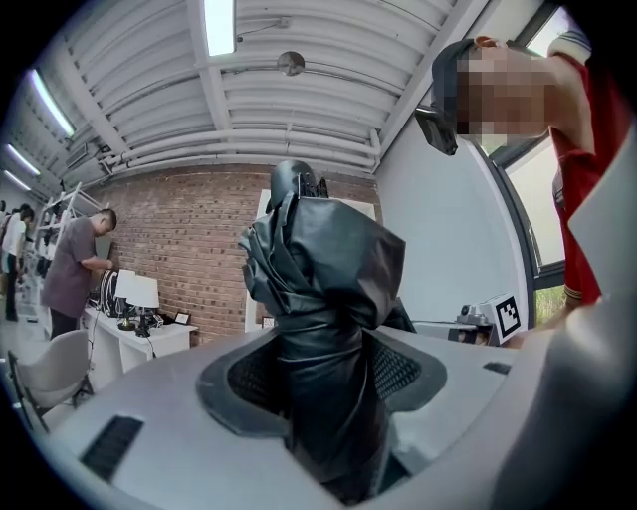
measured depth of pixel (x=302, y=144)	55.6 in.
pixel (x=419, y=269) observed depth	46.7 in.
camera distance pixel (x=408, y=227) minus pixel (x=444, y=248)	14.9 in.
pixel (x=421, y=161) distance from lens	45.2 in.
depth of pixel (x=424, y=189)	45.1 in.
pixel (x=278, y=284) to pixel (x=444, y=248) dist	52.2 in.
